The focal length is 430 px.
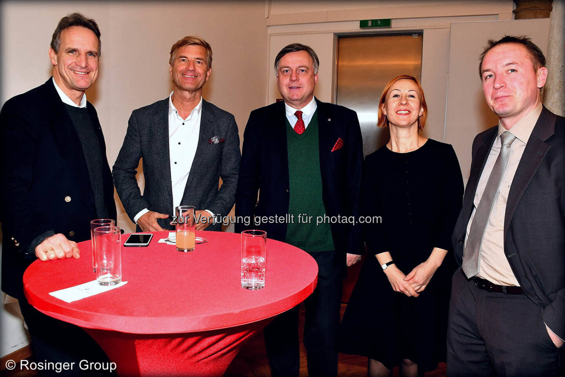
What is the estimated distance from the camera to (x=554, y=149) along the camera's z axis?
1.62 metres

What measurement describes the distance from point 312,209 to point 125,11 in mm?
2298

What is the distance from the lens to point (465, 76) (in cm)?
490

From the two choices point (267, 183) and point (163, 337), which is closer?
point (163, 337)

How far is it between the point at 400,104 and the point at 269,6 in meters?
4.56

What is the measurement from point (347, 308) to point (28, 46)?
8.17ft

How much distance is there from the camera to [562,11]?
3.06m

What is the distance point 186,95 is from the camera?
2584 mm

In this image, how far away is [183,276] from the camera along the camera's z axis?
4.84 feet

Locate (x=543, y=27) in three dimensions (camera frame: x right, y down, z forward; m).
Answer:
(2.79, -1.73, 4.57)

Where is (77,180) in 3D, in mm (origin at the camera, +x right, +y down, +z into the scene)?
(-968, -36, 2008)

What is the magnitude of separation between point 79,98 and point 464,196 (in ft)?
6.46

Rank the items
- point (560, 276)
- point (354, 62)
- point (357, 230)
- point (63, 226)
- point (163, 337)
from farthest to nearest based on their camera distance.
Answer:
point (354, 62) > point (357, 230) > point (63, 226) > point (560, 276) > point (163, 337)

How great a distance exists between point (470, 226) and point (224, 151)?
146cm

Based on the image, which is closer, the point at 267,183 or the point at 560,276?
the point at 560,276

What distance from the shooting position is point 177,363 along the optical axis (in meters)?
1.35

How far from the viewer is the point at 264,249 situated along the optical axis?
1.48 m

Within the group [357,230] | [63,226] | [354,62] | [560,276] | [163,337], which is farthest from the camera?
[354,62]

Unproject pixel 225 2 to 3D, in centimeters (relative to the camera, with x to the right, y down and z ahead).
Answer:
(-65, -212, 486)

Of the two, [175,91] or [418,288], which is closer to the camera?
[418,288]

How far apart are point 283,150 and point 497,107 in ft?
3.59

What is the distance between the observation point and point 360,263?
367 cm

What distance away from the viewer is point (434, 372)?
9.29 ft
